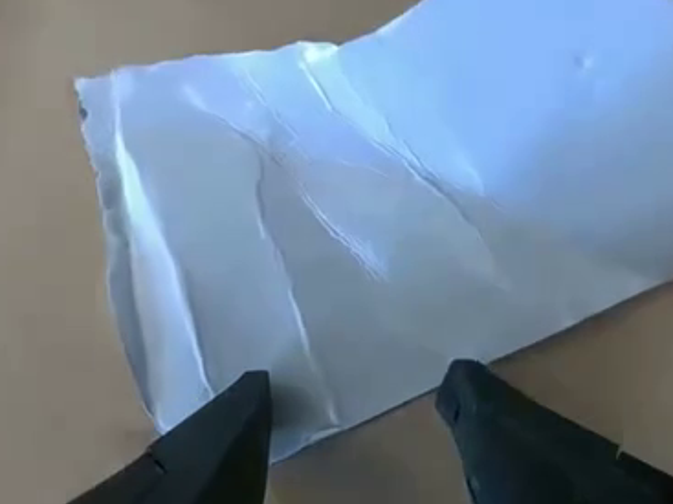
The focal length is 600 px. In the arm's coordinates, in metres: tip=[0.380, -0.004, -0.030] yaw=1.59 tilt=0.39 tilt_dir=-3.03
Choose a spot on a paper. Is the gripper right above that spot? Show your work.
Paper: pixel (420, 219)
Spot straight below the gripper: (359, 399)
Gap right in the picture ≈ 0.012 m
Gap up in the picture ≈ 0.033 m
Picture right, in the arm's axes = (cos(yaw), sin(yaw)) = (cos(1.59), sin(1.59)) = (-0.019, 1.000)
Picture up, in the arm's axes = (-sin(yaw), cos(yaw)) = (-1.000, -0.019)
Move = gap right * picture right + gap up * picture up = 0.012 * (-0.019, 1.000) + 0.033 * (-1.000, -0.019) = (-0.033, 0.011) m
Target = tip + move = (0.380, -0.004) + (-0.033, 0.011) = (0.347, 0.007) m
Distance to move = sqrt((-0.033)^2 + 0.011^2) = 0.035 m
Lined up (within 0.02 m)? 0.035 >= 0.02, so no
